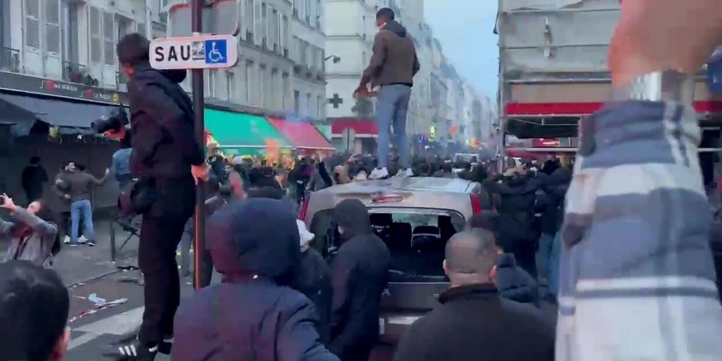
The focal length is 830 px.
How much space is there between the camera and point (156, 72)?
4848 millimetres

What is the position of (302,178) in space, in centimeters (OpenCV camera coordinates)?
(-173, -7, 2450)

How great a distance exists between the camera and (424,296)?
5844 mm

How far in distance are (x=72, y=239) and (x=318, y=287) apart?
13.1 metres

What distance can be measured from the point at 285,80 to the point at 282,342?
4363 centimetres

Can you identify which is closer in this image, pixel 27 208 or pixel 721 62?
pixel 721 62

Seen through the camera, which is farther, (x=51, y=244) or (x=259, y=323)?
(x=51, y=244)

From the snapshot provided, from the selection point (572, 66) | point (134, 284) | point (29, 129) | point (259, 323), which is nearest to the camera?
point (259, 323)

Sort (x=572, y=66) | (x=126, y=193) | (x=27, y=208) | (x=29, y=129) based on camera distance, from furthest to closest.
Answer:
(x=29, y=129), (x=572, y=66), (x=27, y=208), (x=126, y=193)

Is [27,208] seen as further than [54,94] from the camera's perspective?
No

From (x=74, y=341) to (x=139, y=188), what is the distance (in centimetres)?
438

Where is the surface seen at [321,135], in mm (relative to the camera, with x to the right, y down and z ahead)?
(-2157, -2467, 45781)

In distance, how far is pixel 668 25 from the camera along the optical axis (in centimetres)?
114

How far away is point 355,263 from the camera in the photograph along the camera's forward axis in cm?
540

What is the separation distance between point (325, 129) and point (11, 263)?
164 feet

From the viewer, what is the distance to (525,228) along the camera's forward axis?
9.71m

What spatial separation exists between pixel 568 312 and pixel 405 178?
19.3 ft

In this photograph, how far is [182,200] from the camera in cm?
489

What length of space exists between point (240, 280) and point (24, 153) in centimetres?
1843

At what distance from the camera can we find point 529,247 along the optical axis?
988 centimetres

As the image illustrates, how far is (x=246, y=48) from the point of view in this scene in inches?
1529

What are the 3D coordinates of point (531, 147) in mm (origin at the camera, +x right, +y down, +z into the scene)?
(3451, -673, 16875)

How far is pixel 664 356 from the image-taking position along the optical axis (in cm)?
112
